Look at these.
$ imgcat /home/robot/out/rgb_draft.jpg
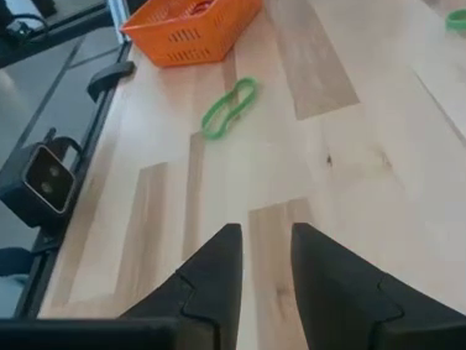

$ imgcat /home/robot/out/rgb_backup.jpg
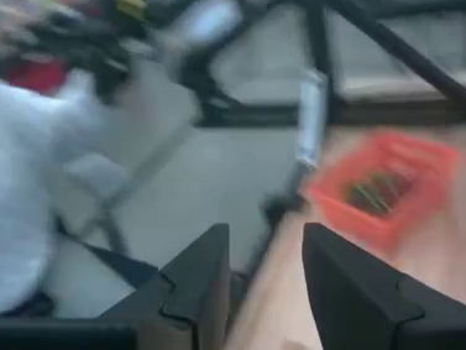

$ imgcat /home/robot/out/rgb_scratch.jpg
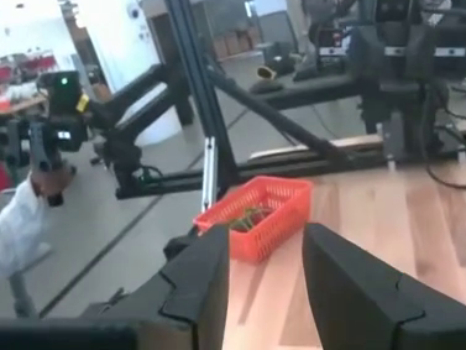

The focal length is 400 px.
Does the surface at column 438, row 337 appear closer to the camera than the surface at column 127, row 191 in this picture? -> Yes.
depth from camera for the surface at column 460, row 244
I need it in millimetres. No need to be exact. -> Approx. 460mm.
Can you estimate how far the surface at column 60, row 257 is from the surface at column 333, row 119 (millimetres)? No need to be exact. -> Approx. 2263mm.
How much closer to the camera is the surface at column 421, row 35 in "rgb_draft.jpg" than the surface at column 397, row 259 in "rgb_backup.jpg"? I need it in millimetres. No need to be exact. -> 112mm.
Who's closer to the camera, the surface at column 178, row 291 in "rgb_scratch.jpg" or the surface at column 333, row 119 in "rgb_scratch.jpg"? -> The surface at column 178, row 291 in "rgb_scratch.jpg".
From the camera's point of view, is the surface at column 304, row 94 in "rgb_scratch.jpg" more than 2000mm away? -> No.
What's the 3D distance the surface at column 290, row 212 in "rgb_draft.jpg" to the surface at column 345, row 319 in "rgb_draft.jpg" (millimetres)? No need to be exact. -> Approx. 168mm.
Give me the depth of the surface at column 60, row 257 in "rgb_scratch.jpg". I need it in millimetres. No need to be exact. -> Approx. 2744mm.
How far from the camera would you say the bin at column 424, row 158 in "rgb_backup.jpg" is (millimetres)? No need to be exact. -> Approx. 499mm.
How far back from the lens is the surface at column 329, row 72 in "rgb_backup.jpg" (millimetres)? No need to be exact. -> Approx. 639mm.
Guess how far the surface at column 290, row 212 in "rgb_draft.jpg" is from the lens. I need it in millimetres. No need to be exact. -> Approx. 237mm.
